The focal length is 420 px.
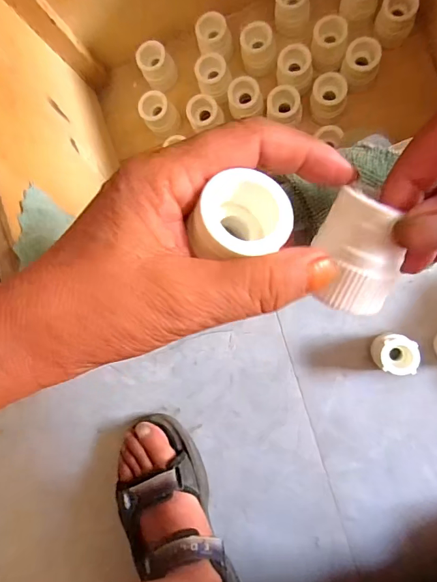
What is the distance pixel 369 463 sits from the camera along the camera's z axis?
45.6cm

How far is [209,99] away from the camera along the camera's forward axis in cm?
44.8

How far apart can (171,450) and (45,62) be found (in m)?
0.417

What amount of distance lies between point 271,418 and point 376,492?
135 mm

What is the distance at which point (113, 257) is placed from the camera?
131 mm

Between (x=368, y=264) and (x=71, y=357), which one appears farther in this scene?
(x=368, y=264)

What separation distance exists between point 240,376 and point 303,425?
8.9 centimetres

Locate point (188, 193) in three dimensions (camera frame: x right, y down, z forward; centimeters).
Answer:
(-1.1, -3.4, 14.7)

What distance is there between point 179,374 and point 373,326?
22.9 centimetres

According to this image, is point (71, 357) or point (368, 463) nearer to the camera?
point (71, 357)

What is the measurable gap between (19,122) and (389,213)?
0.283 m

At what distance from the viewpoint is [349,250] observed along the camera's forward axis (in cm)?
16.1

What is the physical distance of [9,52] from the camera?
330 mm

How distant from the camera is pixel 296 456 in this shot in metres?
0.474

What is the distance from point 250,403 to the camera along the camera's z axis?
481 mm

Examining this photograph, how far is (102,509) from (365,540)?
1.013 ft

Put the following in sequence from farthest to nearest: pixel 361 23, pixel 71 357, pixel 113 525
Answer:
pixel 113 525
pixel 361 23
pixel 71 357

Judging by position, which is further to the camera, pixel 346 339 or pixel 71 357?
pixel 346 339

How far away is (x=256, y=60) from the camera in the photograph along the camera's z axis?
464 millimetres

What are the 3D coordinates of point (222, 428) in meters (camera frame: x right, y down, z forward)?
(0.004, 0.161, 0.489)

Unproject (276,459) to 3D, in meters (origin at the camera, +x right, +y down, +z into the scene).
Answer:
(0.066, 0.193, 0.479)

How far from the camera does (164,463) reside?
1.519ft

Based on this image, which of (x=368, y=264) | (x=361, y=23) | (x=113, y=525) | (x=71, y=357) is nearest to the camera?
(x=71, y=357)
